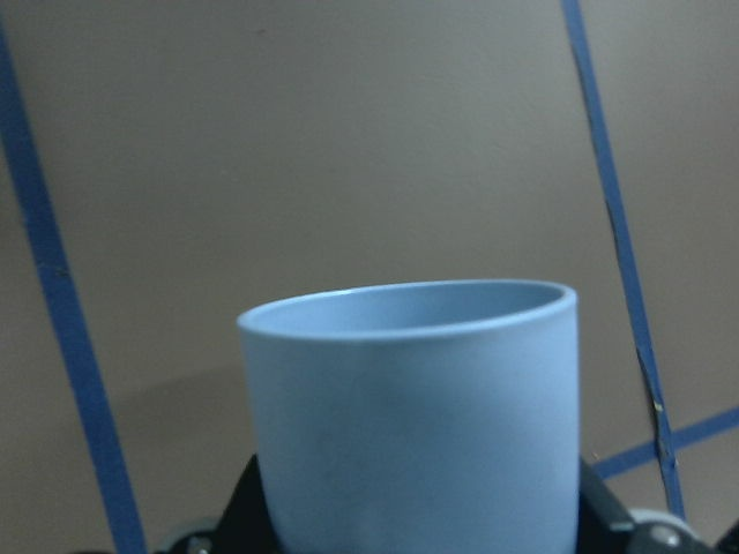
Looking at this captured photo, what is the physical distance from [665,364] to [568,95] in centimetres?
14.3

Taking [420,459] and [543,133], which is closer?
[420,459]

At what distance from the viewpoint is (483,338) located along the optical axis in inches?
4.97

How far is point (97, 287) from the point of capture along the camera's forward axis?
187 mm

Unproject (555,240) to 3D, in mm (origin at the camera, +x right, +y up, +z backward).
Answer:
(86, 18, -251)

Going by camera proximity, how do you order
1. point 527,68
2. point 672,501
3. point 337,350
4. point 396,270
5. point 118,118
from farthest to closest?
1. point 672,501
2. point 527,68
3. point 396,270
4. point 118,118
5. point 337,350

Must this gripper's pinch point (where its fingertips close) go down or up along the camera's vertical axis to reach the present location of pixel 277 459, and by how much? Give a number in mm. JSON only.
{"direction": "up", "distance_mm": 17}

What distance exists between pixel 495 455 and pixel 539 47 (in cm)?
20.3

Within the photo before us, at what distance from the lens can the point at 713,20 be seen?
0.941 feet

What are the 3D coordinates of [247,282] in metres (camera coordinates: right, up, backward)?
(-0.047, -0.001, -0.204)

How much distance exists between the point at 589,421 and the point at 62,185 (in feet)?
0.796

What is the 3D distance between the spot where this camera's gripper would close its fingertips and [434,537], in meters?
0.050

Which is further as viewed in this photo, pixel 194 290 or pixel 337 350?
pixel 194 290

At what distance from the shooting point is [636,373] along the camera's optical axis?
26.5 centimetres

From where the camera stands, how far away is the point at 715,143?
0.285 meters

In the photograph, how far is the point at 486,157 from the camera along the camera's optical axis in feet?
0.786

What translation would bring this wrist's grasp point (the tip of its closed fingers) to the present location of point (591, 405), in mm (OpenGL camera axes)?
(93, -3, -95)

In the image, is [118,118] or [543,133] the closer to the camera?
[118,118]

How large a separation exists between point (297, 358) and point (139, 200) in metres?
0.114

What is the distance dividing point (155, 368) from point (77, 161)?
7.8 cm

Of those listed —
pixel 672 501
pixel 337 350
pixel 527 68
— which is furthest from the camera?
pixel 672 501

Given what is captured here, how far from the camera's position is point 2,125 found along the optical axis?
179mm

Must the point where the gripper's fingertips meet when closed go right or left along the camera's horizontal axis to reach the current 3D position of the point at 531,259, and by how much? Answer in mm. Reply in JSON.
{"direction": "right", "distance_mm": 61}

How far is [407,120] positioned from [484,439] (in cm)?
15.0

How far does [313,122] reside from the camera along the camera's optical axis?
0.702 ft

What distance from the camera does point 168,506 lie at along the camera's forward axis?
0.633 feet

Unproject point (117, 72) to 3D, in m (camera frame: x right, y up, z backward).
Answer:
(-0.091, 0.074, -0.191)
